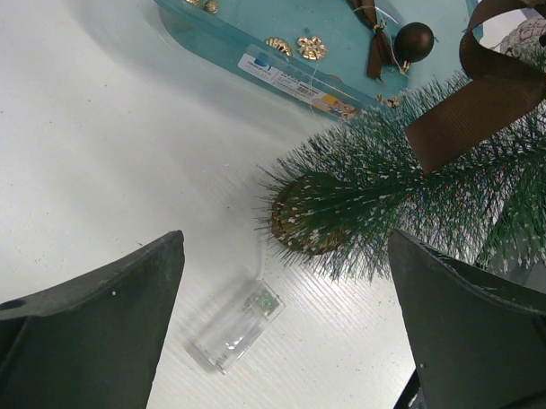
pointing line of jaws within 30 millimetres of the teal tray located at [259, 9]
no

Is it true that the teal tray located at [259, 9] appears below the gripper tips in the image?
no

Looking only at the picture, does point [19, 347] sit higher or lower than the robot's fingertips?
lower

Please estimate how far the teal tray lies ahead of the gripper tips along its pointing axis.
330 millimetres

